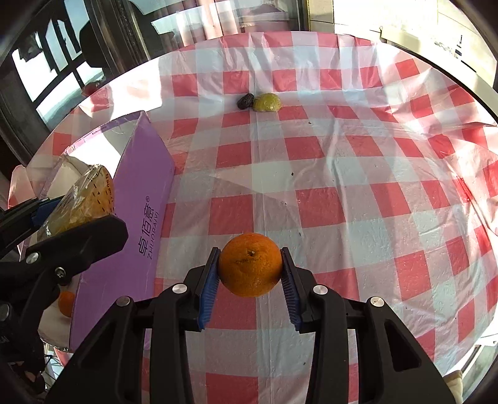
- Would the orange at (x=251, y=264) go between two walls 2 cm apart? Answer yes or no.
- no
- Find the depth of the purple box at (x=137, y=224). Use centimetres.
- Roughly 17.9 cm from the viewpoint.
